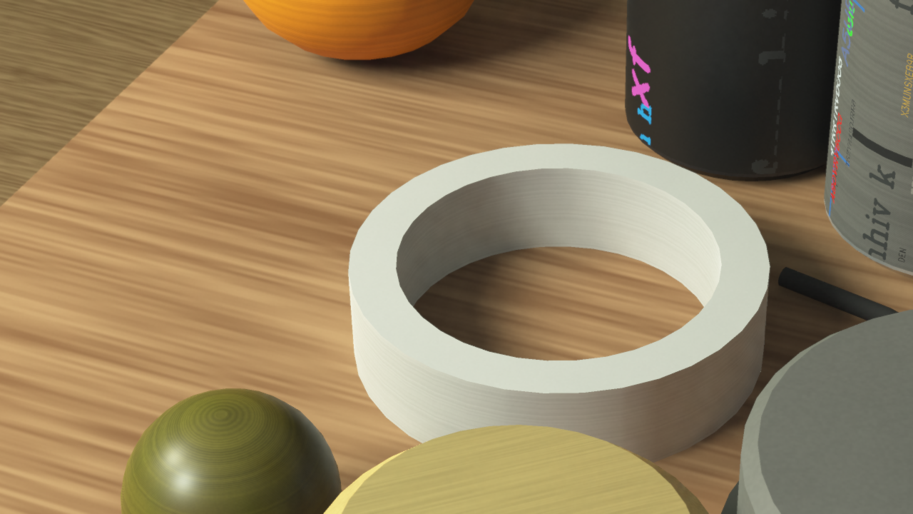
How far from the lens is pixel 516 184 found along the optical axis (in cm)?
52.2

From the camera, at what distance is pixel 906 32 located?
0.479m

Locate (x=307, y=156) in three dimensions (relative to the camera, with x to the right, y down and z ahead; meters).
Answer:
(-0.041, -0.027, 0.572)

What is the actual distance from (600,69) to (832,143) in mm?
100

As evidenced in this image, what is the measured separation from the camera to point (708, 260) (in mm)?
503

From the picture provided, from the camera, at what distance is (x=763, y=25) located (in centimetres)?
52.3

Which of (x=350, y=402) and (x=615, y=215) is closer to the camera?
(x=350, y=402)

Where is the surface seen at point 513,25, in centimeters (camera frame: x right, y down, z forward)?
(1.7, -6.9, 62.6)

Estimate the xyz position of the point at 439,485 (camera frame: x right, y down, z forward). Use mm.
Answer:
(-2, 29, 265)

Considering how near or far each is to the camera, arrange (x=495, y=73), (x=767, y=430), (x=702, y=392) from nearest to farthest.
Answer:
(x=767, y=430), (x=702, y=392), (x=495, y=73)

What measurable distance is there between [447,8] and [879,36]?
0.469 ft

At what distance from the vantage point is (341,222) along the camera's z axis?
0.546m

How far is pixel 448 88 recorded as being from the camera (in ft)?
1.962

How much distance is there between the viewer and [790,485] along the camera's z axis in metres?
0.258

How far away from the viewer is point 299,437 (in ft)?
1.371

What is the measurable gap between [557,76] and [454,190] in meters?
0.099

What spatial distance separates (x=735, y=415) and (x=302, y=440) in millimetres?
113

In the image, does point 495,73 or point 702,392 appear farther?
point 495,73

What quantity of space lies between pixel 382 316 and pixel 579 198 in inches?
2.96

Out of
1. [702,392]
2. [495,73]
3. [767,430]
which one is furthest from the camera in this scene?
[495,73]

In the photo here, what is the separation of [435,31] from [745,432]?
33.8cm

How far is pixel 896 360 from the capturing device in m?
0.277
